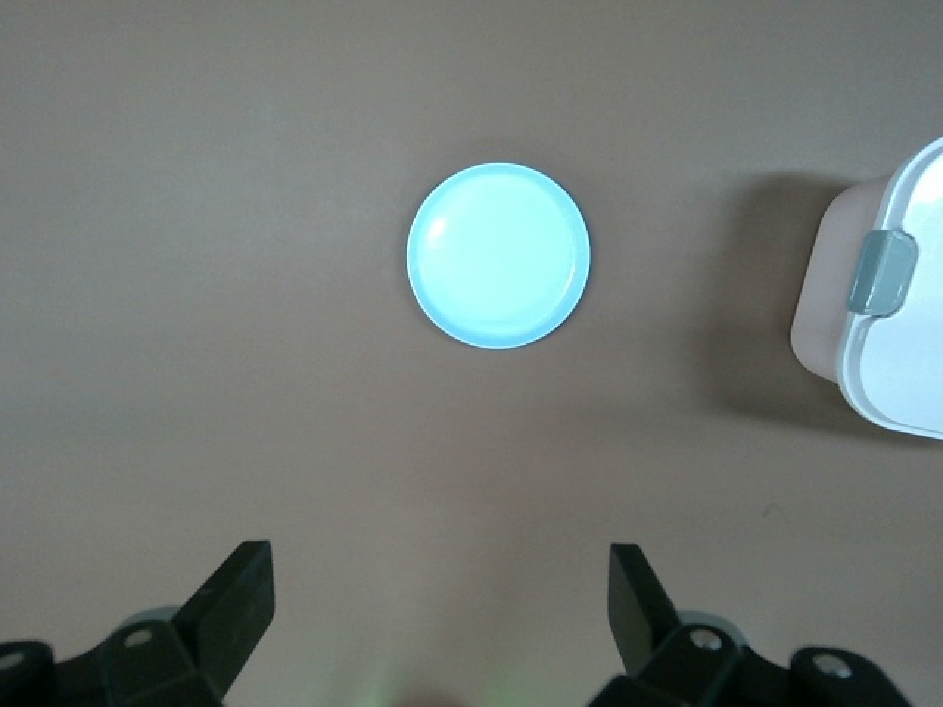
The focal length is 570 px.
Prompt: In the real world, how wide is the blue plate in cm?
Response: 18.6 centimetres.

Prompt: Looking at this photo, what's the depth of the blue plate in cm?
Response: 58.5 centimetres.

